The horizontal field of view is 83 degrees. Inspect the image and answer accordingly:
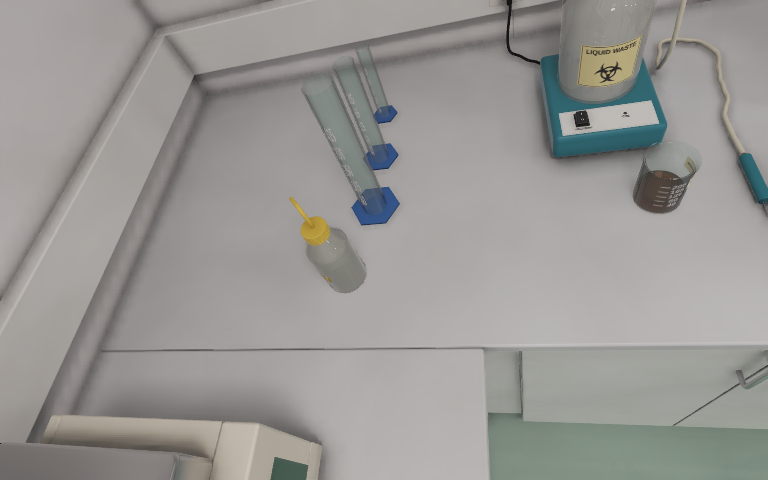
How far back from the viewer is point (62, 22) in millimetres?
849

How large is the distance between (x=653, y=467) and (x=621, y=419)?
0.725ft

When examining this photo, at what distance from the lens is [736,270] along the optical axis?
635 millimetres

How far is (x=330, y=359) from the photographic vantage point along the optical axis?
28.72 inches

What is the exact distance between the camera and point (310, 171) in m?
0.98

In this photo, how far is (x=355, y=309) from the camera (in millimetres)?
766

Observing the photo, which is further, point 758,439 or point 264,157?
point 758,439

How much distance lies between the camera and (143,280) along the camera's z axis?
0.94 metres

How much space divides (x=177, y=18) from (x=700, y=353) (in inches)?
50.85

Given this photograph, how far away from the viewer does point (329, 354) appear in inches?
28.93

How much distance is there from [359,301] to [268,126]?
573 millimetres

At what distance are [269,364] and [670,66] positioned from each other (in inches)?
37.44

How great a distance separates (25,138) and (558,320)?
3.107 feet

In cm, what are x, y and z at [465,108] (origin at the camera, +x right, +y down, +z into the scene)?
(17.8, -28.7, 95.4)

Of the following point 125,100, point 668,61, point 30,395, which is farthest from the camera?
point 125,100

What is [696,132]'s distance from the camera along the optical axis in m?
0.77

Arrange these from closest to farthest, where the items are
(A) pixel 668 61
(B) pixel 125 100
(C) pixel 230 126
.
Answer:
1. (A) pixel 668 61
2. (B) pixel 125 100
3. (C) pixel 230 126

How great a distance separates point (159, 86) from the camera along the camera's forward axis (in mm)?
1029

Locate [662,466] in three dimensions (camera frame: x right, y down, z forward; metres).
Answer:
(0.791, 0.644, 1.243)

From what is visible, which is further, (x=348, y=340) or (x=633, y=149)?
(x=633, y=149)

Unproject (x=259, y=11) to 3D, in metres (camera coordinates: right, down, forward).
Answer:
(-0.282, -0.518, 0.992)

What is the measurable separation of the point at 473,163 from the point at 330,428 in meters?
0.55

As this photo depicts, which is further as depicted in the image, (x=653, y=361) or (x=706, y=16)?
(x=706, y=16)
